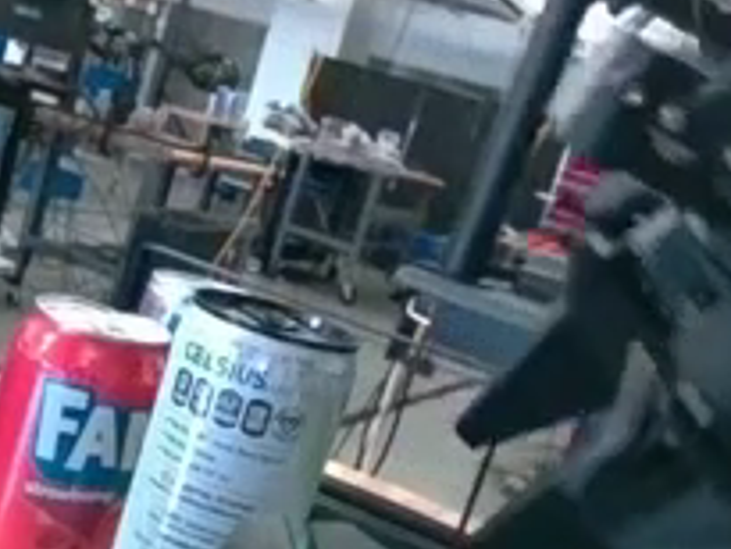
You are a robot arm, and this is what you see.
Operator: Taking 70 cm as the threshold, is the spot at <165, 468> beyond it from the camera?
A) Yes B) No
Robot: B
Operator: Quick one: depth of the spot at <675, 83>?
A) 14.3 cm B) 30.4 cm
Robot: B
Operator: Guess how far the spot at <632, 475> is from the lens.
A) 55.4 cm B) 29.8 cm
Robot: B
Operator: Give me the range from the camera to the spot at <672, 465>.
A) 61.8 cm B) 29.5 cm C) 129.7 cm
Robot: B
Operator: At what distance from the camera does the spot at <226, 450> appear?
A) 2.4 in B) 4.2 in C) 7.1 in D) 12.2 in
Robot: D
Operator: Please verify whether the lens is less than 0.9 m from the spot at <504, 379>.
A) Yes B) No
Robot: A
